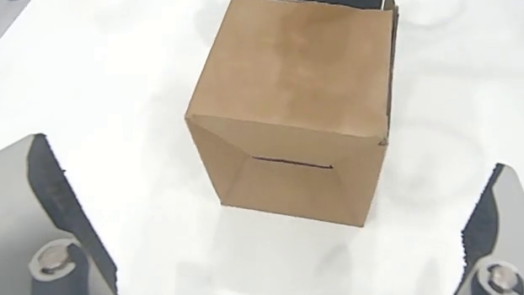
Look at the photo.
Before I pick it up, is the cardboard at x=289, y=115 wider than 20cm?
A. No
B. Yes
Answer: A
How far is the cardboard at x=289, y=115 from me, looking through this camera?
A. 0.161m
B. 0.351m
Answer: A
